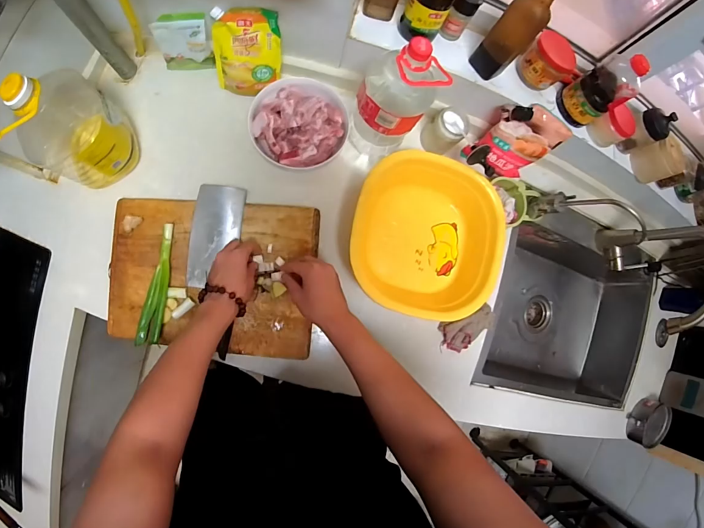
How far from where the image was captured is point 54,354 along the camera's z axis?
60.7 cm

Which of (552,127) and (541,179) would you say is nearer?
(552,127)

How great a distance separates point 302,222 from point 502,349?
0.695m

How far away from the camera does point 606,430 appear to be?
824 millimetres

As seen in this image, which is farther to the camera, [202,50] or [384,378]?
[202,50]

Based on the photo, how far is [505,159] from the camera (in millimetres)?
677

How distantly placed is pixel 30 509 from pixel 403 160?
49.27 inches

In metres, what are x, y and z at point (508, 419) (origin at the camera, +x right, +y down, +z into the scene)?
(0.377, 0.354, 0.763)

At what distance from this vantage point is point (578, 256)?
0.941 m

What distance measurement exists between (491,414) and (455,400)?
0.345ft

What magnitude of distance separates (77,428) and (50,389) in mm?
218

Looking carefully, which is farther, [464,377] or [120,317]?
[464,377]

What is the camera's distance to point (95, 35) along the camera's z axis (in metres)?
0.462

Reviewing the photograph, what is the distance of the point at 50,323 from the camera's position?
2.001 feet

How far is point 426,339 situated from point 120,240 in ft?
2.058

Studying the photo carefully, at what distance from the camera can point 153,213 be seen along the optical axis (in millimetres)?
624

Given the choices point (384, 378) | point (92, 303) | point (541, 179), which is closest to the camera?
point (384, 378)

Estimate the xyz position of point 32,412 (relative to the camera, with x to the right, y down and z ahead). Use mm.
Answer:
(-733, 366, 588)

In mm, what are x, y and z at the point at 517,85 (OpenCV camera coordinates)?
(327, -327, 601)

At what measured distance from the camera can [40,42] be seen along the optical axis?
1.546 feet

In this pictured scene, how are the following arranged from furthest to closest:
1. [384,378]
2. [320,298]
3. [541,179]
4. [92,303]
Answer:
[541,179]
[92,303]
[320,298]
[384,378]

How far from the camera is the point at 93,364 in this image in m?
0.784

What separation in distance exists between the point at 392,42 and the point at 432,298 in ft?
1.556
